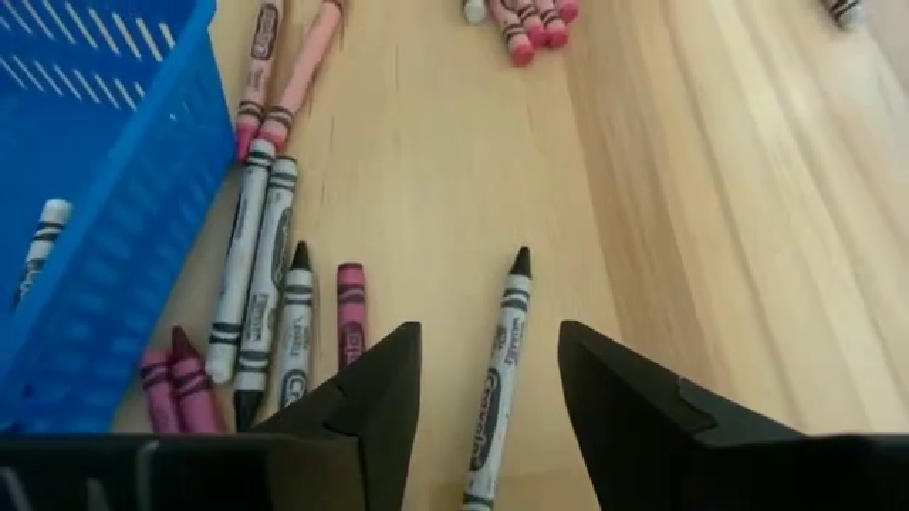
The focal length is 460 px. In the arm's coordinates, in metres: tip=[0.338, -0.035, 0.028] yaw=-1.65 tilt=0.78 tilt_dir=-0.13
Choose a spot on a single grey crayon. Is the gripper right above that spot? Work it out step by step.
Single grey crayon: pixel (500, 348)
Going straight down, the gripper lands at: (478, 368)
Gap right in the picture ≈ 0.007 m
Gap up in the picture ≈ 0.005 m
Picture right, in the arm's axes = (cos(yaw), sin(yaw)) = (cos(-1.65), sin(-1.65)) = (-0.079, -0.997)
Picture up, in the arm's axes = (-sin(yaw), cos(yaw)) = (0.997, -0.079)
Move = gap right × picture right + gap up × picture up = 0.007 × (-0.079, -0.997) + 0.005 × (0.997, -0.079) = (0.004, -0.007) m
Goal = tip + move = (0.338, -0.035) + (0.004, -0.007) = (0.342, -0.042) m
Distance to move = √(0.004² + (-0.007)²) = 0.008 m
Lined up (within 0.02 m)? 0.008 < 0.02, so yes
